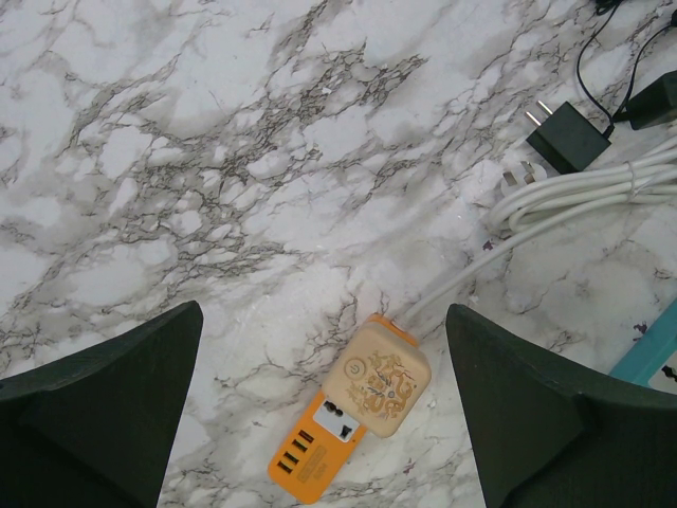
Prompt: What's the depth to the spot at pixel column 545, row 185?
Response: 30.2 centimeters

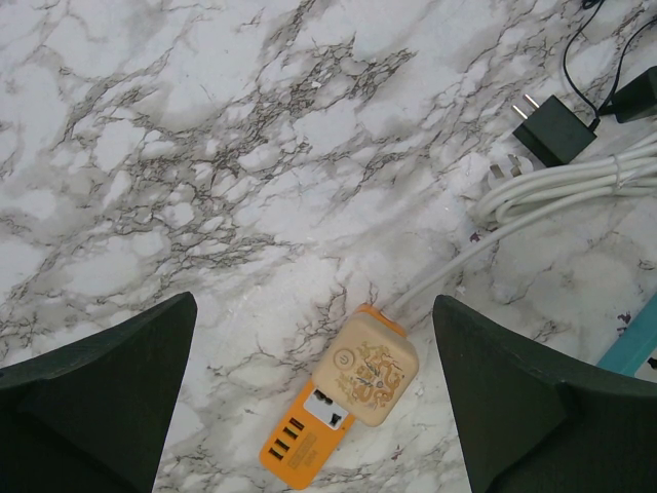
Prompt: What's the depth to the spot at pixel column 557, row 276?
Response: 33.5 centimeters

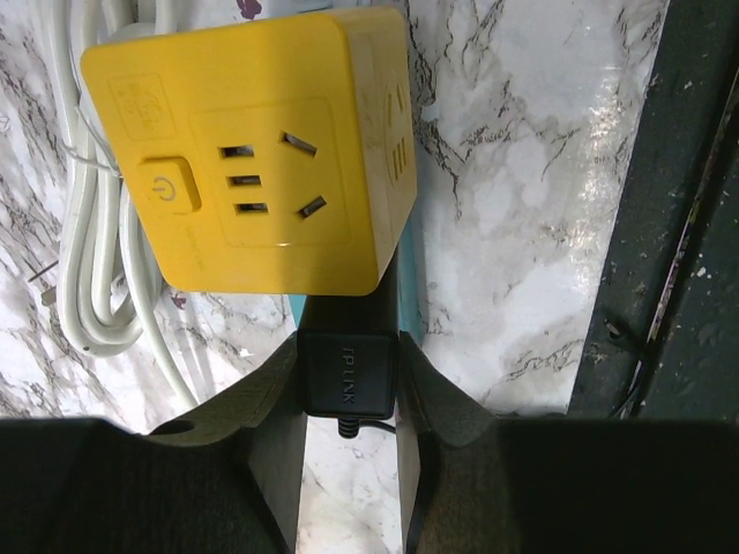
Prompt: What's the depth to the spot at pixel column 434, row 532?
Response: 6.5 centimeters

